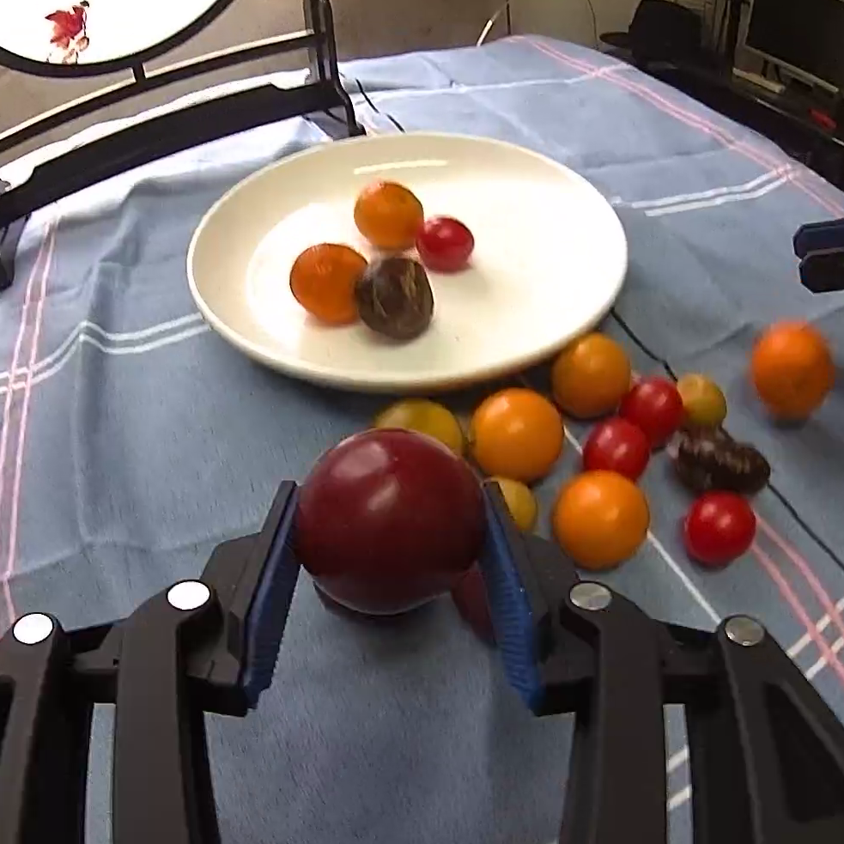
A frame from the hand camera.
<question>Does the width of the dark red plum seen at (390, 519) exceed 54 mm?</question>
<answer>No.</answer>
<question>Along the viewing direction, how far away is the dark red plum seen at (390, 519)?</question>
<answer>Approx. 9.6 cm.</answer>
